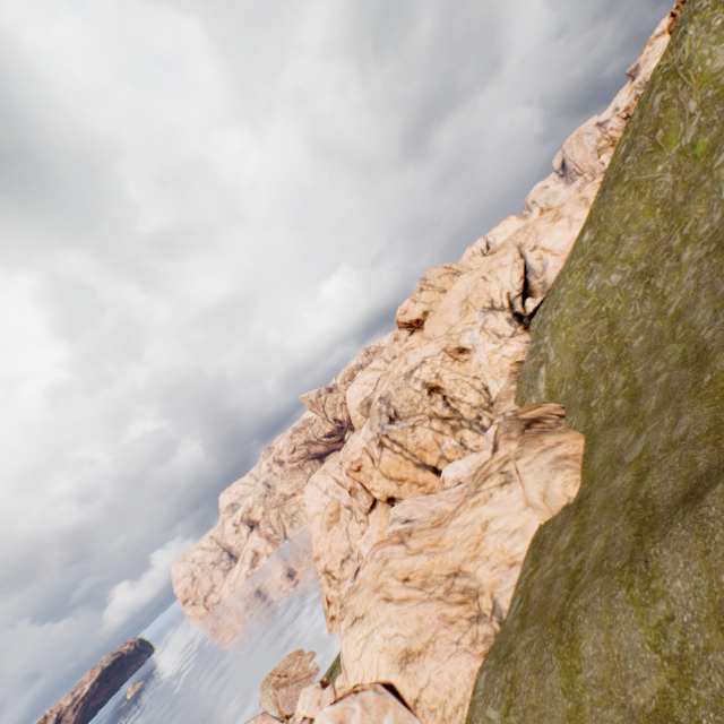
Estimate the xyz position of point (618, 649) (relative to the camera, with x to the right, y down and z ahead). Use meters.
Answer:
(5.87, 6.59, 8.29)

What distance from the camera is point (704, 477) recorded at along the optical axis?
8.45 metres

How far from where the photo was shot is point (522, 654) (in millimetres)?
11859

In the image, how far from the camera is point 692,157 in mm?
21938

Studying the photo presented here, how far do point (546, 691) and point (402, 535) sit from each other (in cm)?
1487

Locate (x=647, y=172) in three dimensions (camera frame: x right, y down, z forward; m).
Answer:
(20.08, -13.32, 25.45)

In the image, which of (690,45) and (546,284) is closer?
(690,45)

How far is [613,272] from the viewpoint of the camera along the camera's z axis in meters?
25.7

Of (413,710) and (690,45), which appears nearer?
(413,710)

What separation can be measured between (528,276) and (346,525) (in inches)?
1956

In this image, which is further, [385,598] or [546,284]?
[546,284]

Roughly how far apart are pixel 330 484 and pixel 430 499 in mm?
39926

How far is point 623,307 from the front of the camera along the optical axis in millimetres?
23031

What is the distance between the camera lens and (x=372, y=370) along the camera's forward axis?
74812 millimetres

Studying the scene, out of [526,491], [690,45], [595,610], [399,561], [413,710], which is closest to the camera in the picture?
[595,610]

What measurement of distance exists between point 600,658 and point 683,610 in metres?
2.78

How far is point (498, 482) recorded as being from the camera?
22.4 metres

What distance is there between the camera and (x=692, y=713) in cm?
632

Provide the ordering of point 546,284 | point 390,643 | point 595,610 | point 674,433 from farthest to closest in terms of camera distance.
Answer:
point 546,284, point 390,643, point 674,433, point 595,610

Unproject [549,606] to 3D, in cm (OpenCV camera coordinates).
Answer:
(616, 806, 1191)

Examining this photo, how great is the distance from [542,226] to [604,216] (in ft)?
45.7

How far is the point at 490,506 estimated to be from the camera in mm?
21641

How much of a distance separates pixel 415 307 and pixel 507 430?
42790mm
